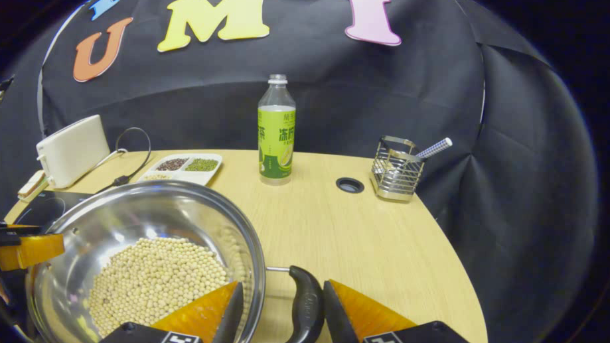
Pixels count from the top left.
the bottle width across - 6.1 centimetres
